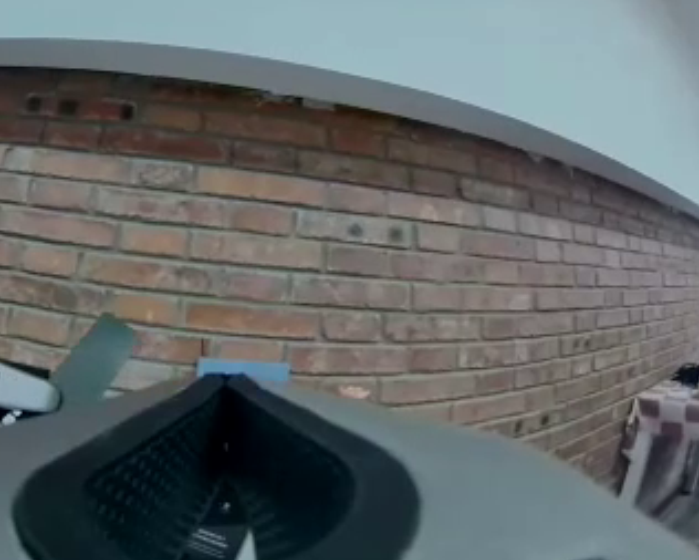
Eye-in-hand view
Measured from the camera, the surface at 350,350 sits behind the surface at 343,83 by 11.8 cm.
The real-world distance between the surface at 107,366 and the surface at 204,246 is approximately 31.6 cm.
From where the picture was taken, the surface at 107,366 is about 23.3 cm away.
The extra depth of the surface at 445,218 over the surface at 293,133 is 13.8 cm.
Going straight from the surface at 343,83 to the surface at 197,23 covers 25.9 cm.
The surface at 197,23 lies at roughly 37.6 cm from the camera.
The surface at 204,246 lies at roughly 51.6 cm from the camera.
